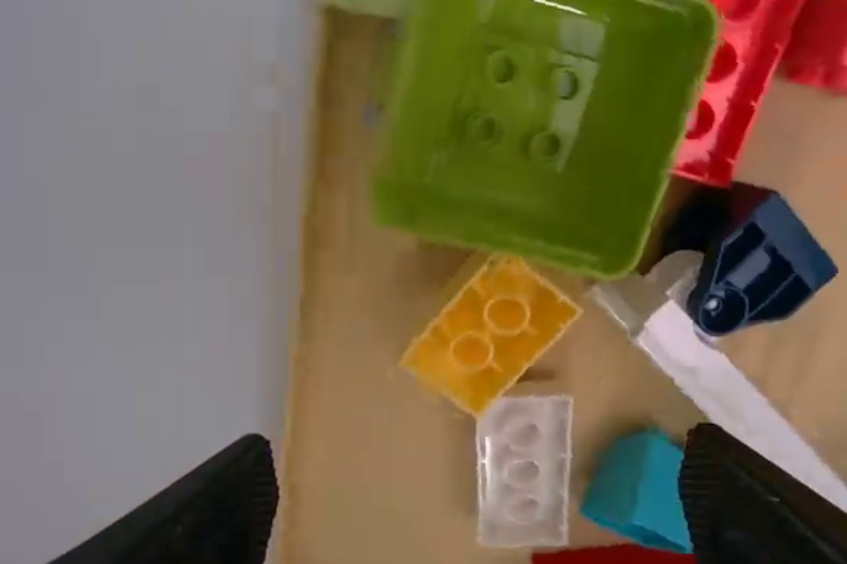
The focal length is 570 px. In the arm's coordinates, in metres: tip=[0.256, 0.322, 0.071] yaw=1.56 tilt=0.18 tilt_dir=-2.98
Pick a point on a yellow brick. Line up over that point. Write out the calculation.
Yellow brick: at (495, 332)
Spot straight below the gripper: (485, 302)
Offset right in the image: about 0.003 m
Offset up in the image: about -0.009 m
Image right, in the arm's axes = (cos(yaw), sin(yaw)) = (cos(1.56), sin(1.56)) = (0.011, 1.000)
Image up, in the arm's axes = (-sin(yaw), cos(yaw)) = (-1.000, 0.011)
Move = offset right * image right + offset up * image up = 0.003 * (0.011, 1.000) + (-0.009) * (-1.000, 0.011) = (0.009, 0.003) m
New position = tip + move = (0.256, 0.322) + (0.009, 0.003) = (0.265, 0.325) m
Length of the move = sqrt(0.009^2 + 0.003^2) = 0.009 m
Lined up before moving (within 0.02 m)? 0.009 < 0.02, so yes
